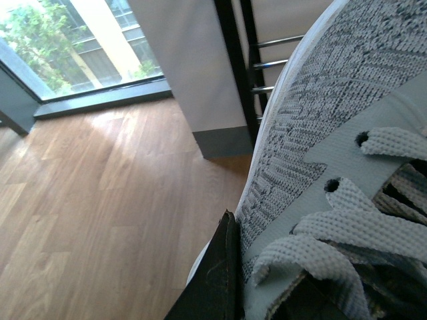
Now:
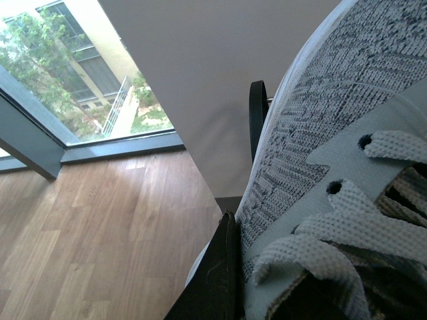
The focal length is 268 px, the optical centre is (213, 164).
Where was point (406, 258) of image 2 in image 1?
on the gripper
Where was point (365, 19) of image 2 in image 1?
moved
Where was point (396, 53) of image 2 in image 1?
moved
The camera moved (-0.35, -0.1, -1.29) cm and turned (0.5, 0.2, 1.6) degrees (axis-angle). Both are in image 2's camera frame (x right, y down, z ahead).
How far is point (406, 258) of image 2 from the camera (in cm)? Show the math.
In image 1: it moves with the camera, so can't triangulate
Depth by eye ~ 6.0 cm
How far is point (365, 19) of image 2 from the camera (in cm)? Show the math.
In image 1: it moved, so can't triangulate
Depth by eye ~ 8.7 cm
